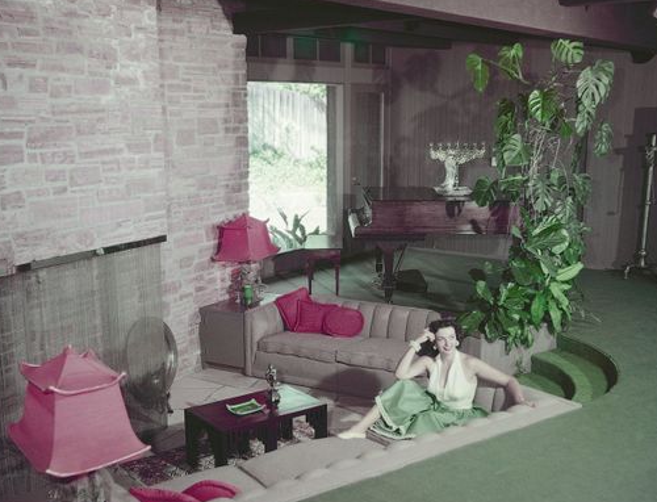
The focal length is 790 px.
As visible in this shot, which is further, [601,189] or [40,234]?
[601,189]

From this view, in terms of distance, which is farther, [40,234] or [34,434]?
[40,234]

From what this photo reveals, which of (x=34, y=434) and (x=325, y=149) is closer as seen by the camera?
(x=34, y=434)

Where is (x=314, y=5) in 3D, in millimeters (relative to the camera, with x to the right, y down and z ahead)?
(-127, -2204, 7230)

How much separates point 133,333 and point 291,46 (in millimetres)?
5226

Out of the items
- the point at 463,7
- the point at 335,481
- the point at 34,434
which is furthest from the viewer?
the point at 463,7

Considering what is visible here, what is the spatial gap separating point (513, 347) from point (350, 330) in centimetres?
145

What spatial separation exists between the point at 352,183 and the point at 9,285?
700 centimetres

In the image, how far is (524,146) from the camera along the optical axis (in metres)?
7.39

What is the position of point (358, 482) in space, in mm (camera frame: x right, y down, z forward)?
(152, 1188, 4000)

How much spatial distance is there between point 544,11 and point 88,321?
4.23 m

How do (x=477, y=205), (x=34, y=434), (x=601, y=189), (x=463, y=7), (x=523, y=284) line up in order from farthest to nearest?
(x=601, y=189)
(x=477, y=205)
(x=523, y=284)
(x=463, y=7)
(x=34, y=434)

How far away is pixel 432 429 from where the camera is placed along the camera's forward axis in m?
4.92

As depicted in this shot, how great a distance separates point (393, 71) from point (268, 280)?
3.90 m

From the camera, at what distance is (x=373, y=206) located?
8682mm

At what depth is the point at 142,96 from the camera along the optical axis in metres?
6.35

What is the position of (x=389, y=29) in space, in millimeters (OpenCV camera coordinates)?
(679, -2467, 8969)

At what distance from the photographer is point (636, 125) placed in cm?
1003

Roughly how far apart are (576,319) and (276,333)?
2936 mm

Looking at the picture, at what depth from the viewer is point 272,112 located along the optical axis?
34.4ft

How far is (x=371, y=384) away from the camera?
679 centimetres

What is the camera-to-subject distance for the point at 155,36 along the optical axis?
254 inches

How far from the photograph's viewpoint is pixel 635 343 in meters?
6.91
